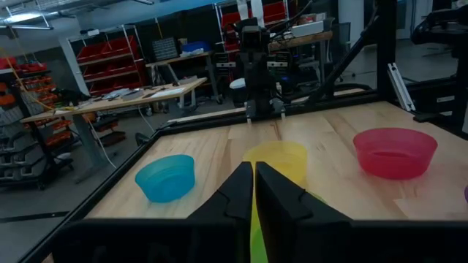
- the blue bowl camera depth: 472 mm.
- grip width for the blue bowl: 104 mm.
